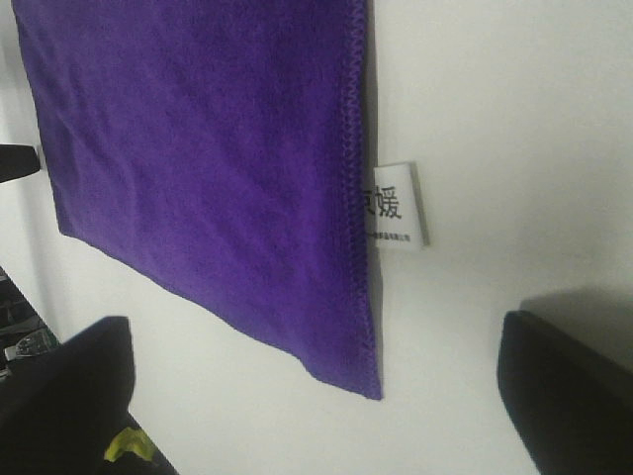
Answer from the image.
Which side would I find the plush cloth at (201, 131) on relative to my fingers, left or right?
left
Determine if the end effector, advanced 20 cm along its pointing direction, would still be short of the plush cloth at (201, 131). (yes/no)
No
